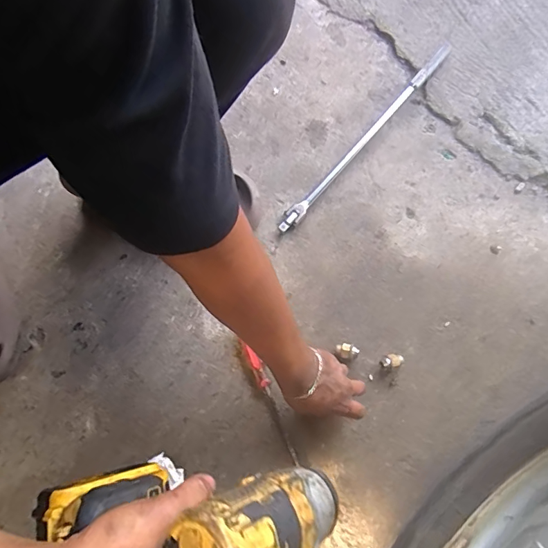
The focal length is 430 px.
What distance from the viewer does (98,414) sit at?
644 millimetres

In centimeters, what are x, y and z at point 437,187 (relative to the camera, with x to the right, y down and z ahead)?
(27.6, -14.5, 71.2)

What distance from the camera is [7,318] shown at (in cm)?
65.0

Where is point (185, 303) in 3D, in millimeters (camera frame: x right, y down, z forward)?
(-137, 45, 672)

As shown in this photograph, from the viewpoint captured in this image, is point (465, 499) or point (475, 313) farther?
point (475, 313)

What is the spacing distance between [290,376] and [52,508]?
245 mm

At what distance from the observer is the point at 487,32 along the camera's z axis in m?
0.748

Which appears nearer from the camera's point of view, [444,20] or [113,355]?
[113,355]

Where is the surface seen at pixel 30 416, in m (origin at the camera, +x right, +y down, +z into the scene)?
(-0.356, 0.209, 0.646)

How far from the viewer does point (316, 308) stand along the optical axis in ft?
2.200

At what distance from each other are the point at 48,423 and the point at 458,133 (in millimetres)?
801

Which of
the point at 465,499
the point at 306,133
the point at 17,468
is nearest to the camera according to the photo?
the point at 465,499

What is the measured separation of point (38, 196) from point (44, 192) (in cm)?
1.2

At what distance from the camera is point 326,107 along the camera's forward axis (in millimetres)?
744

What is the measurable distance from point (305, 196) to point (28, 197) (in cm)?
45.7

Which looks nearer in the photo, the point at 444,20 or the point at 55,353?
the point at 55,353

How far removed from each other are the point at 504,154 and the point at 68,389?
793 millimetres

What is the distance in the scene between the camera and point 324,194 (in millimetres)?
704

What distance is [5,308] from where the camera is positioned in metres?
0.663

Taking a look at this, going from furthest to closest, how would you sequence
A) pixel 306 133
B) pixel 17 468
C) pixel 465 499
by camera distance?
pixel 306 133 → pixel 17 468 → pixel 465 499

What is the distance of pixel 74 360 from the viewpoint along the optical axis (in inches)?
25.97

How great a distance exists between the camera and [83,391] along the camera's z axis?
0.651 meters

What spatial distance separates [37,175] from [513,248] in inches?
31.28
